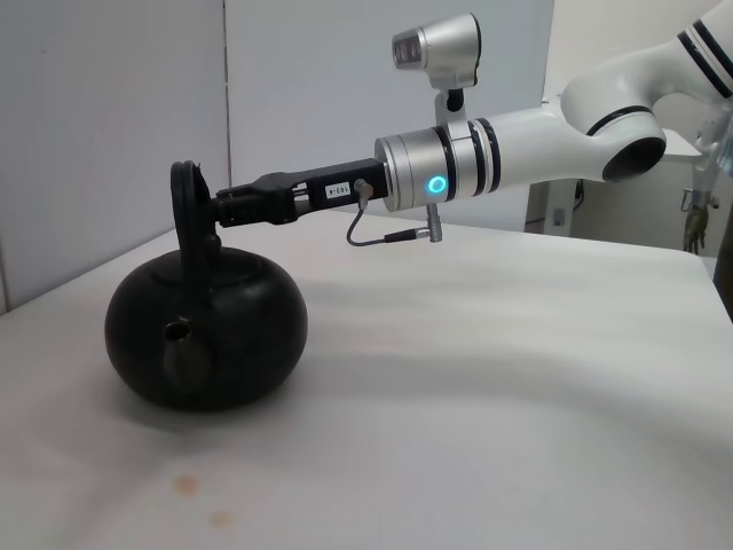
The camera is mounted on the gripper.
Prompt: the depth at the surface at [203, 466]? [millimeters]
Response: Roughly 410 millimeters

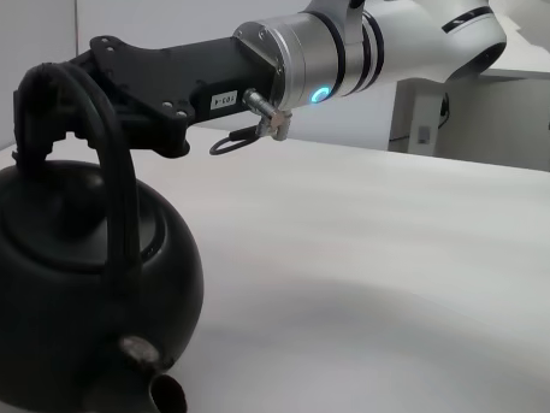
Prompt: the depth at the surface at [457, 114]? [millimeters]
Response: Roughly 2524 millimeters

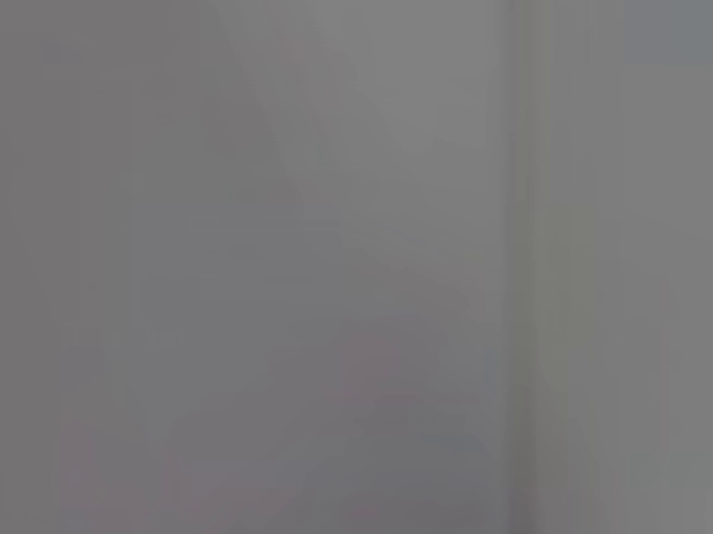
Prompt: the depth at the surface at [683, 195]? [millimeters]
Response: Roughly 716 millimeters

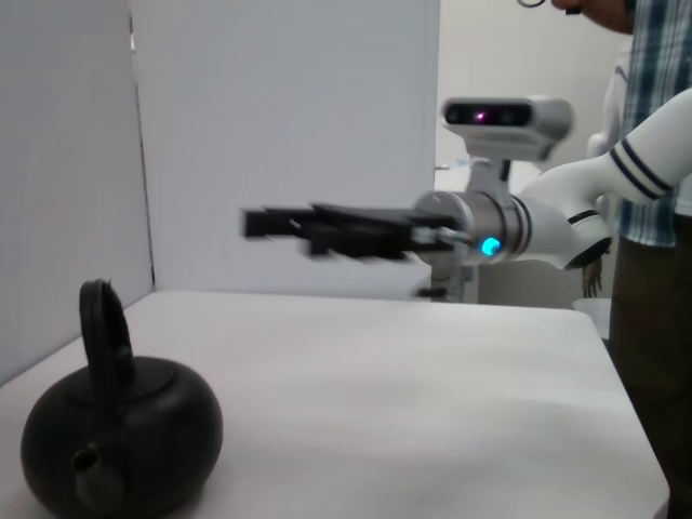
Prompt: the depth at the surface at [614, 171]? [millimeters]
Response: Roughly 568 millimeters

